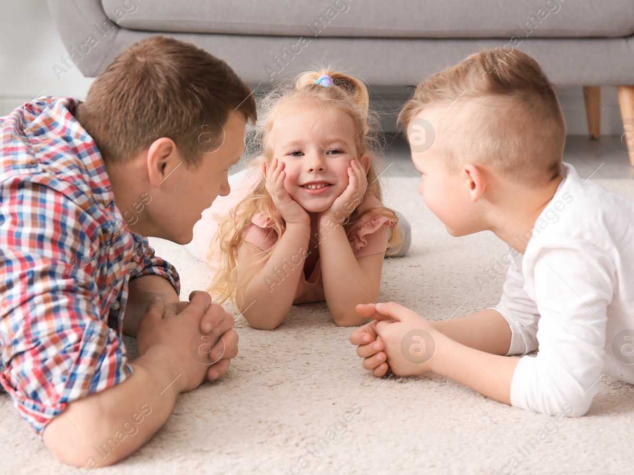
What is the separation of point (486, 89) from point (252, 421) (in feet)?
1.57

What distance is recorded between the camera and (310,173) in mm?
1177

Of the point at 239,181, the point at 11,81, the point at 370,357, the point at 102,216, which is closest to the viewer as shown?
the point at 102,216

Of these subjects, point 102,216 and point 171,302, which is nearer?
point 102,216

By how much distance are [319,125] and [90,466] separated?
0.67 meters

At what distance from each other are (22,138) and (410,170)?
5.47 feet

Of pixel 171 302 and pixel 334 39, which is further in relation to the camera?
pixel 334 39

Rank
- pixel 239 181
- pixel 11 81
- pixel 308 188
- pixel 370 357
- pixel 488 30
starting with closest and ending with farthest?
pixel 370 357 < pixel 308 188 < pixel 239 181 < pixel 488 30 < pixel 11 81

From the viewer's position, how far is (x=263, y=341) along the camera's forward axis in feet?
3.61

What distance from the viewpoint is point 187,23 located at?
2.20 metres

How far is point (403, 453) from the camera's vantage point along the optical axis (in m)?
0.76

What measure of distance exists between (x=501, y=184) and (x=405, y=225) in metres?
0.60

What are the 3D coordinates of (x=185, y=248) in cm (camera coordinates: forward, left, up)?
(157, 29, -2)

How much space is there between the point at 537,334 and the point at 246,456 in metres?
0.38

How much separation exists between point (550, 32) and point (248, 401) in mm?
1754

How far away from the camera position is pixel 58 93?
9.89ft

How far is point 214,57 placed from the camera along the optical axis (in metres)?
0.90

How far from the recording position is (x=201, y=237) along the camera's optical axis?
4.78 ft

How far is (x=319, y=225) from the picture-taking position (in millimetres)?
1198

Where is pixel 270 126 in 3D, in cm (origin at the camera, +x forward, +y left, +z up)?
(126, 8, 19)

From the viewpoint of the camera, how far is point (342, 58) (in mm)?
2240

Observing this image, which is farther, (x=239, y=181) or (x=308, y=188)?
(x=239, y=181)

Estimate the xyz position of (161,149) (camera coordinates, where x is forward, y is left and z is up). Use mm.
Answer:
(840, 180, 102)
